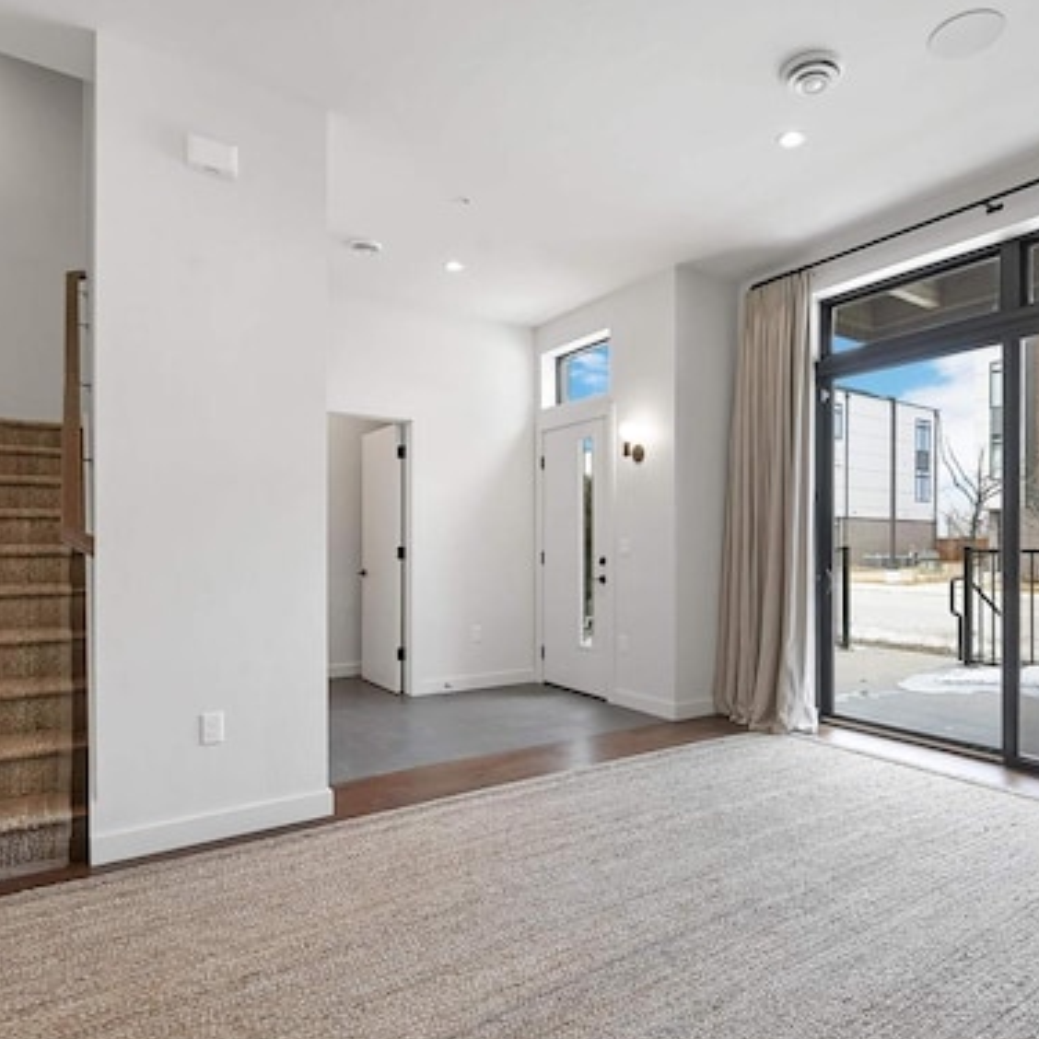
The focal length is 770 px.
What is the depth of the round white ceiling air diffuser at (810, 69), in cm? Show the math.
Endpoints: (779, 72), (841, 72)
Real size ≈ 23.8 cm
Apparent size = 841 - 779 = 62 px
Distance from the camera = focal length × real size / apparent size = 770 × 23.8 / 62 = 295.6 cm
